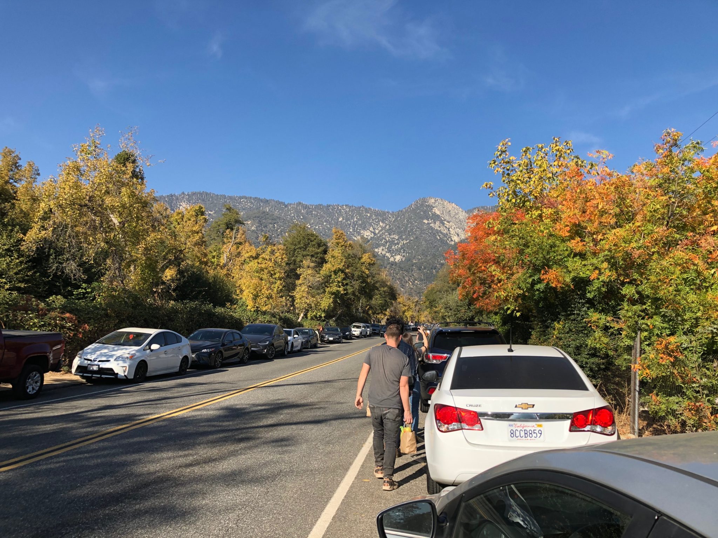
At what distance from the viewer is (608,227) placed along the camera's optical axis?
1153cm

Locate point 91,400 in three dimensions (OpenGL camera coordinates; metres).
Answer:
(-5.88, -2.89, -11.31)

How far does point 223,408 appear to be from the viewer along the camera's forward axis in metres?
10.5

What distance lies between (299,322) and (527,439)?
48.5 meters

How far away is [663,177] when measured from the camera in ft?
35.2

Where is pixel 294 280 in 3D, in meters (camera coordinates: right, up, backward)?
(-9.23, -1.69, -73.88)

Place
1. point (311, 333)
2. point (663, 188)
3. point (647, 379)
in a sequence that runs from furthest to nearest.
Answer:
point (311, 333)
point (663, 188)
point (647, 379)

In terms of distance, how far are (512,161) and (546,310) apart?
665 cm

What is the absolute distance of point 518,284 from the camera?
16.4 m

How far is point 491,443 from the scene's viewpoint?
4.75m

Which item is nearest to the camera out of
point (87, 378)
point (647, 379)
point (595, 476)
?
point (595, 476)

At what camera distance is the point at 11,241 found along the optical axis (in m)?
24.2

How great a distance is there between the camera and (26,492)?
5.20 m

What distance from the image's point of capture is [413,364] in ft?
25.9

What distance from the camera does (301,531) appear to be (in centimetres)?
450

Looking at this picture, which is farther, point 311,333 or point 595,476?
point 311,333

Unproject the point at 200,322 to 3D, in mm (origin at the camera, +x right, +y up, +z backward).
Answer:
(-8790, -2988, -28594)

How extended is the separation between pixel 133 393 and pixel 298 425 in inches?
222

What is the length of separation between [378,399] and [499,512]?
4252 millimetres

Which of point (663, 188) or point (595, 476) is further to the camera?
point (663, 188)

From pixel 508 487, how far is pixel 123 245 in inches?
885

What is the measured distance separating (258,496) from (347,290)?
2587 inches

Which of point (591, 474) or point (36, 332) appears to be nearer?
point (591, 474)
